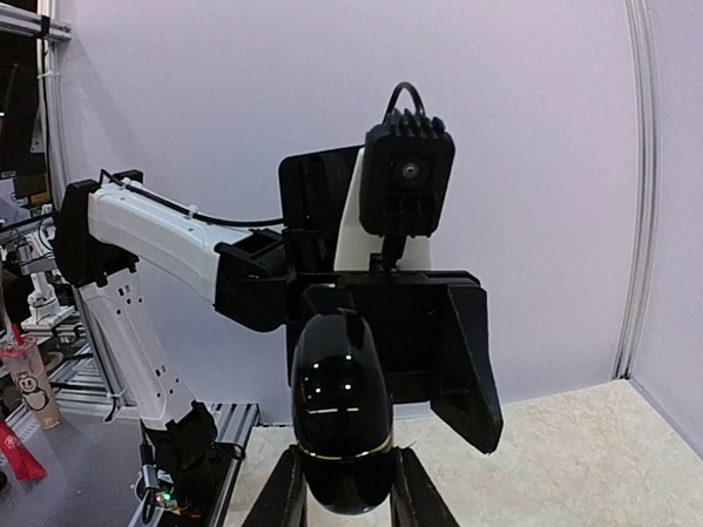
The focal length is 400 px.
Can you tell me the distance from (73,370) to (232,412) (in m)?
0.503

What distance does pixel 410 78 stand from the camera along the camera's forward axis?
534 millimetres

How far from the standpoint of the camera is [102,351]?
2.159 feet

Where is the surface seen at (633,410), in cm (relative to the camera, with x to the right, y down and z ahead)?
(48.7, 25.3, 54.2)

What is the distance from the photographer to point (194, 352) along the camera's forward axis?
0.682 m

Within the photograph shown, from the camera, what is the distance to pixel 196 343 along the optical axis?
67.5 centimetres

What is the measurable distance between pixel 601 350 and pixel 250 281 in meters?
0.702

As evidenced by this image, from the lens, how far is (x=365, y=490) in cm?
8.2

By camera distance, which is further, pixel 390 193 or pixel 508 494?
pixel 508 494

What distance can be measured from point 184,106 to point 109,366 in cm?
51.0

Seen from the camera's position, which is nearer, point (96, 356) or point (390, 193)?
point (390, 193)

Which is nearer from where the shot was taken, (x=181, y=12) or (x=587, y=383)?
(x=181, y=12)

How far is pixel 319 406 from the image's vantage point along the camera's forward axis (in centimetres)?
7.7

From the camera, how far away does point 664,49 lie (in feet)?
1.469

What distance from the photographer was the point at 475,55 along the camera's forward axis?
52.1 cm

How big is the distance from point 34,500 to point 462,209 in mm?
837

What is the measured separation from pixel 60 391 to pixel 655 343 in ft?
4.103

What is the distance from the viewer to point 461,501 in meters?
0.451

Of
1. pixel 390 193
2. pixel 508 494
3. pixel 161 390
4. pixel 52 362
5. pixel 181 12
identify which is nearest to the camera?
pixel 390 193

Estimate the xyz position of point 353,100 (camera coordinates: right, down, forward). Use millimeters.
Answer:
(4, -235, 545)

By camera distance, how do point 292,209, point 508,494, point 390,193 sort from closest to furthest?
point 390,193 → point 292,209 → point 508,494

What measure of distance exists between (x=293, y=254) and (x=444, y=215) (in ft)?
1.219

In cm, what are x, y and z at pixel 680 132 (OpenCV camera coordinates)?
(52.3, -20.6, 46.3)
